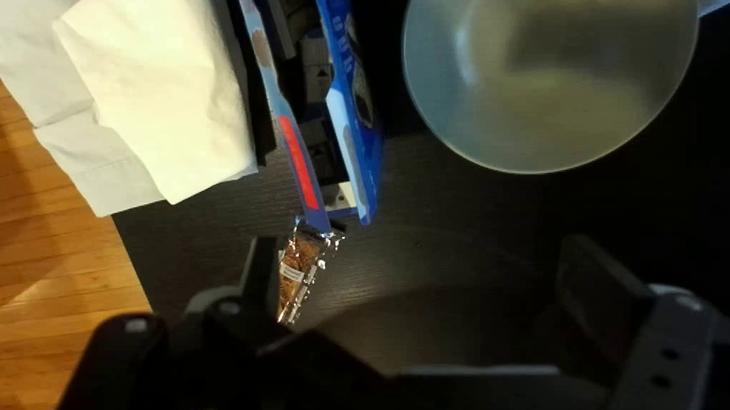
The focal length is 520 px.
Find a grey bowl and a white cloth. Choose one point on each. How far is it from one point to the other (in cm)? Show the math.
Grey bowl: pixel (550, 29), depth ≈ 35.1 cm
White cloth: pixel (153, 63), depth ≈ 37.7 cm
Difference in the image plane ≈ 27.5 cm
Depth difference = 37.7 - 35.1 = 2.6 cm
Distance = √(difference in the image plane² + depth difference²) = √(27.5² + 2.6²) = 27.6 cm
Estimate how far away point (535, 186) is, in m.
0.402
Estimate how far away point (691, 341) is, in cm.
9.1
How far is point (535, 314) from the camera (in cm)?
44.4
